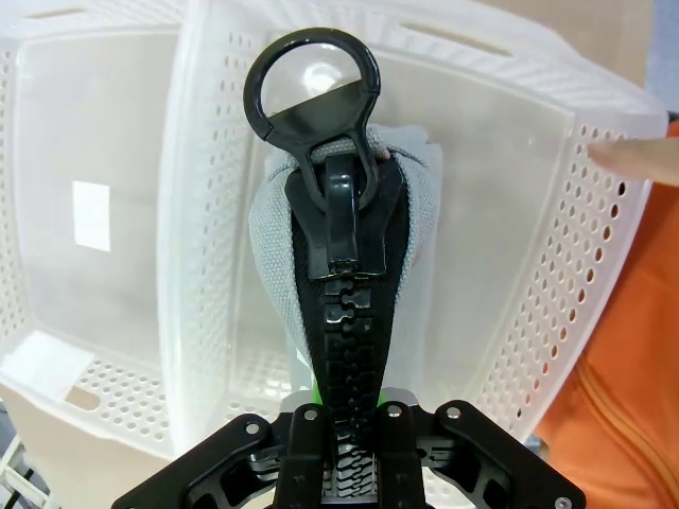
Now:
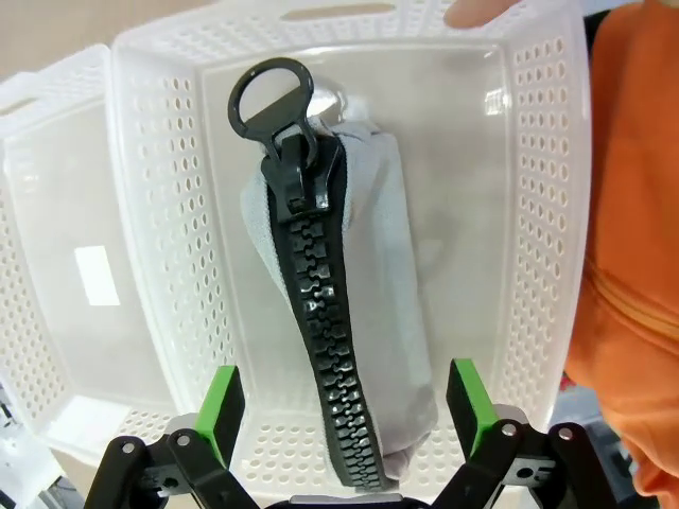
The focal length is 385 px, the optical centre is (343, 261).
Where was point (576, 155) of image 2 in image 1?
[614, 244]
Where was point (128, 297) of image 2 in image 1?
[122, 246]
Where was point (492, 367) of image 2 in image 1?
[466, 394]
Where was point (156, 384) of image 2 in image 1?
[128, 339]
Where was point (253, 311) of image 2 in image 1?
[255, 293]
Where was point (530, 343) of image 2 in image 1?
[514, 385]
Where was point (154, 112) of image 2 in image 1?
[224, 70]
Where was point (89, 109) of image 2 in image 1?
[132, 36]
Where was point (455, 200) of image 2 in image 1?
[484, 240]
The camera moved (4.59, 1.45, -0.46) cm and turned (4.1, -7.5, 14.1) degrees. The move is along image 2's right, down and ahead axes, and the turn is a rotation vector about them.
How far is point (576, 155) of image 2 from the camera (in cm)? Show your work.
Match in image 1: (614, 244)
Lens distortion: too large to triangulate
Estimated depth ≈ 14.7 cm
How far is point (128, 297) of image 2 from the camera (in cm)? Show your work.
Match in image 1: (122, 246)
Lens distortion: too large to triangulate
Estimated depth ≈ 26.7 cm
